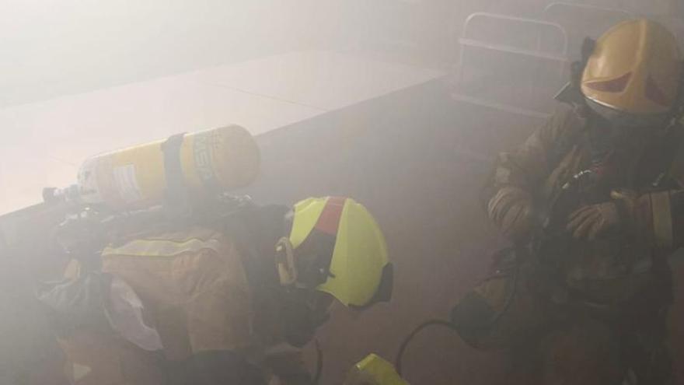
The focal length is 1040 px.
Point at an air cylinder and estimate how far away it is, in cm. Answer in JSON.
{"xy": [171, 169], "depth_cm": 275.5}
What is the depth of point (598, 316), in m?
3.100
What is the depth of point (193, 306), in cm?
267.6
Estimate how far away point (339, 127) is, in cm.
408.7
